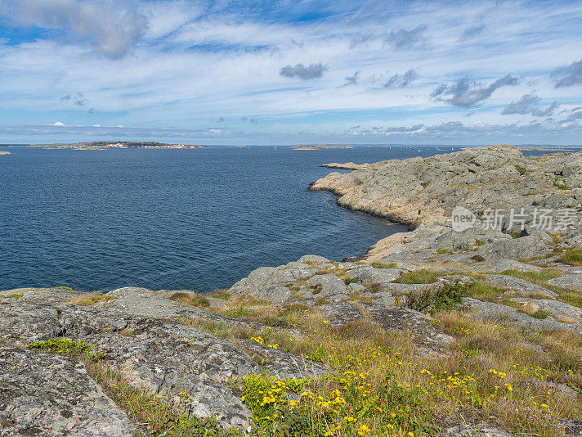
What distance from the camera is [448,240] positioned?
40.1m

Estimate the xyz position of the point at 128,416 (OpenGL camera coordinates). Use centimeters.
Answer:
(-257, -314, -517)

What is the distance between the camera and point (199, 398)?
221 inches

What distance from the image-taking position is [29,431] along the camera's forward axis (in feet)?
14.5

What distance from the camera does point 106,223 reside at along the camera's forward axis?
6260 centimetres

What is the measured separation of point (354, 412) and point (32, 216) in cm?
8150

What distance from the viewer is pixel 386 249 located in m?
48.0

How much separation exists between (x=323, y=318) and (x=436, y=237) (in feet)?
126

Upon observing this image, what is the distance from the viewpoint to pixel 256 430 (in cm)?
507

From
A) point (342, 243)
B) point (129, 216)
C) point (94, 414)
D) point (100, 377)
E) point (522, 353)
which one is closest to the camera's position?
point (94, 414)

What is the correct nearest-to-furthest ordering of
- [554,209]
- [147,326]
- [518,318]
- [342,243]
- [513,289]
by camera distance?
[147,326] → [518,318] → [513,289] → [554,209] → [342,243]

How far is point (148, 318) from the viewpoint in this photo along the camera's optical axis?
28.5 ft

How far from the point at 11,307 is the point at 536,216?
47.5m

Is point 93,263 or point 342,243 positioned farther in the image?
point 342,243

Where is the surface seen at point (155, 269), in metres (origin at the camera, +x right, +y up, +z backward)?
(-17.53, -6.68, -42.23)

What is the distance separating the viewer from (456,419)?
17.4ft

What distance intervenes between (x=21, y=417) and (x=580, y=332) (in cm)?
1799

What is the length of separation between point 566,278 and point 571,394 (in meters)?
18.8

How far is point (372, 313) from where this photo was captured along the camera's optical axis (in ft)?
44.4

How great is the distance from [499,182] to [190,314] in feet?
249

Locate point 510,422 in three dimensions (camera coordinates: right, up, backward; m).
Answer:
(3.72, -3.45, -5.20)

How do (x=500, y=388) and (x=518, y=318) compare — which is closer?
(x=500, y=388)

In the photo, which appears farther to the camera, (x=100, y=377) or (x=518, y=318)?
(x=518, y=318)
